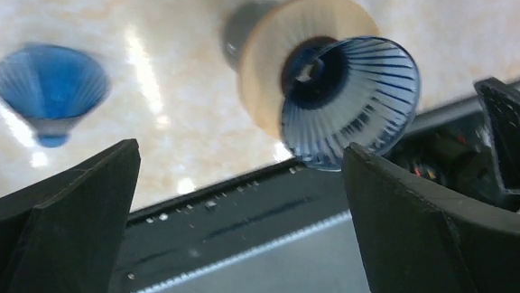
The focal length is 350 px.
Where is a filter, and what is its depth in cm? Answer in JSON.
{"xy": [51, 83], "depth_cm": 35.0}
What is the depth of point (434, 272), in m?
0.077
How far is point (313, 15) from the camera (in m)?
0.251
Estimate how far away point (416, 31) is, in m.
0.456
